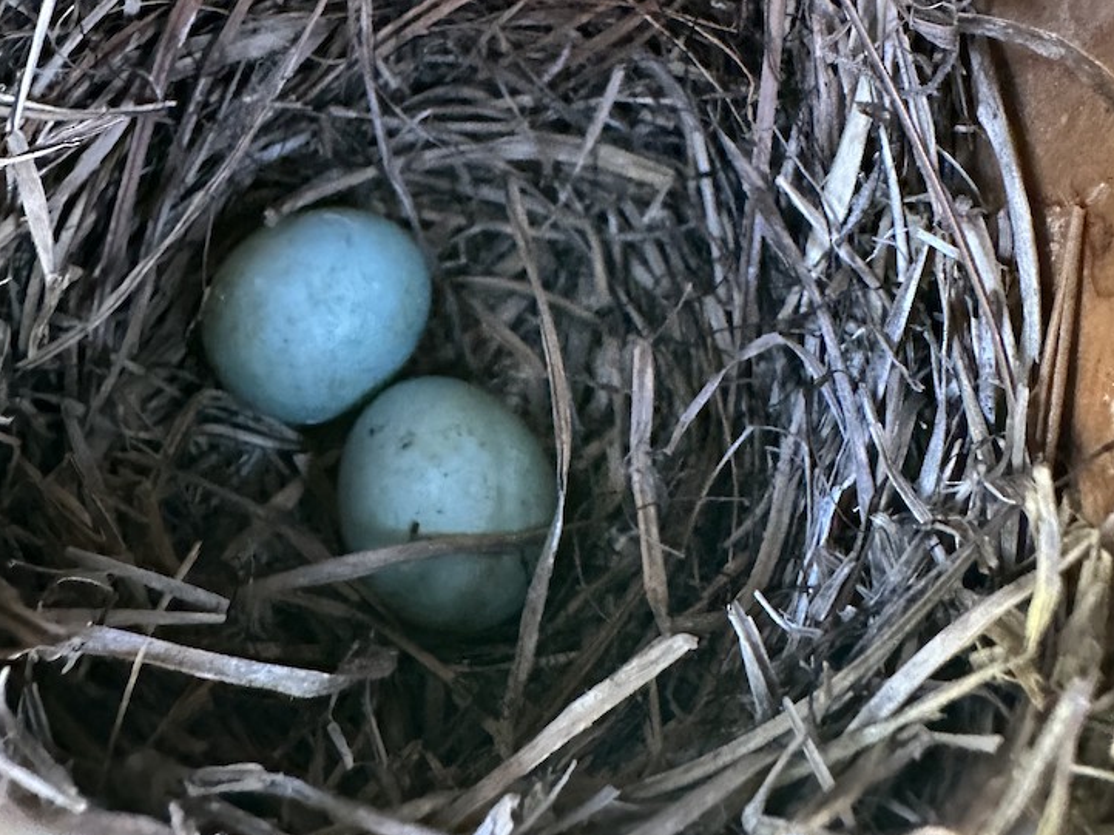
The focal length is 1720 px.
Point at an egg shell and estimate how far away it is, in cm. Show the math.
Pixel: (442, 494)
Opposite edges: (415, 380), (479, 633)
Size in the image = √((479 − 415)² + (633 − 380)²) = 261 px
Physical size ≈ 2.0 cm
Distance = focal length × physical size ÷ size in the image = 1720 × 2.0 ÷ 261 = 13.2 cm
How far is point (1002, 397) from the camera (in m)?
0.116
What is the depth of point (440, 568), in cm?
12.9
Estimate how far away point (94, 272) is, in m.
0.132
